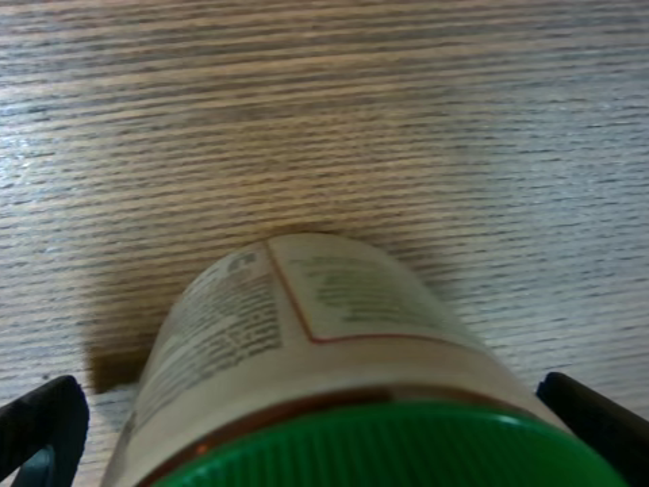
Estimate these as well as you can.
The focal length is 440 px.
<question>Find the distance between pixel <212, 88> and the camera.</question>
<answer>3.6 in</answer>
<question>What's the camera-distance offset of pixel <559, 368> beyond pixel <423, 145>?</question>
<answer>1.0 in</answer>
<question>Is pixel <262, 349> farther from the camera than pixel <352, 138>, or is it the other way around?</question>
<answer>pixel <352, 138></answer>
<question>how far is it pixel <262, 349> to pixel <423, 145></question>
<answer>2.4 in</answer>
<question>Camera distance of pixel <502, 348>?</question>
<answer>4.8 in</answer>
